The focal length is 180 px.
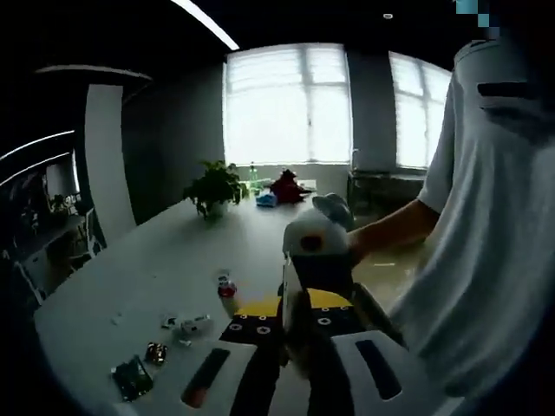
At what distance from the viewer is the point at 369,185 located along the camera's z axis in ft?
6.604

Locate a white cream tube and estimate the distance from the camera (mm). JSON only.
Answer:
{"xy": [292, 299], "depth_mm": 99}

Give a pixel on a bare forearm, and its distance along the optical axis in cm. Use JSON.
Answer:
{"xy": [389, 232], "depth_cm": 29.7}

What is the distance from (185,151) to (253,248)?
2463 millimetres

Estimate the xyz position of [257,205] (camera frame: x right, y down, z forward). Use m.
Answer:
(-0.160, -0.015, 1.262)

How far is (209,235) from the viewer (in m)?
0.876

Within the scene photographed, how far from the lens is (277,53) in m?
1.911

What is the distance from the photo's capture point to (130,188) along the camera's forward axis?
2.731m

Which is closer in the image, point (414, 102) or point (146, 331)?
point (146, 331)

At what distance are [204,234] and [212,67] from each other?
260.2 centimetres

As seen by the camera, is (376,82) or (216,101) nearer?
(376,82)

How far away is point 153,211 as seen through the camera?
2.888 meters

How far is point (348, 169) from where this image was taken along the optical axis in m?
2.276

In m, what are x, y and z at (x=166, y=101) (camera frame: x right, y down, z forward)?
(-1.931, -1.780, 2.249)

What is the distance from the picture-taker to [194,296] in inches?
19.05

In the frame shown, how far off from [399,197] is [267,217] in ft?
6.337

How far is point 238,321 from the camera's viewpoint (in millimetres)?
74

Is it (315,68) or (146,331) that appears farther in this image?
(315,68)

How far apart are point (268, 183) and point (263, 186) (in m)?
0.061
